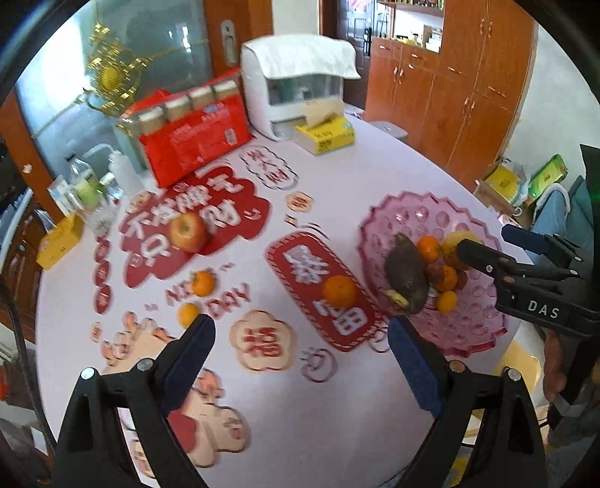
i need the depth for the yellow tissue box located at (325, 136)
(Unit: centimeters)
50.2 centimeters
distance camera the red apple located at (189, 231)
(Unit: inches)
13.5 inches
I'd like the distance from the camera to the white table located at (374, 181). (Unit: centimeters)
47.4 centimeters
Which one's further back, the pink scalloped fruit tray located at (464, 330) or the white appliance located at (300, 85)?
the white appliance
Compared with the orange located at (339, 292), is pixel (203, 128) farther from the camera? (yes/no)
yes
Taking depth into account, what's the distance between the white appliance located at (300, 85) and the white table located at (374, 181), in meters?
0.317 meters
